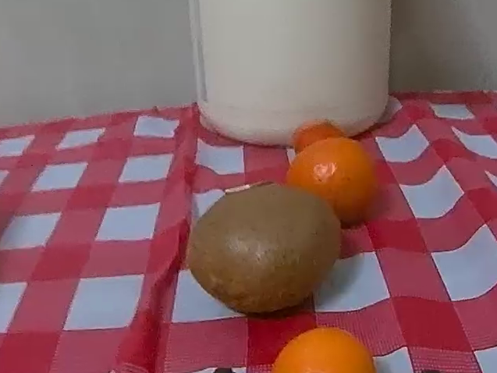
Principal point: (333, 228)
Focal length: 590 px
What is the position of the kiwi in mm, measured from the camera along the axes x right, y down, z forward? (-21, 2, 207)
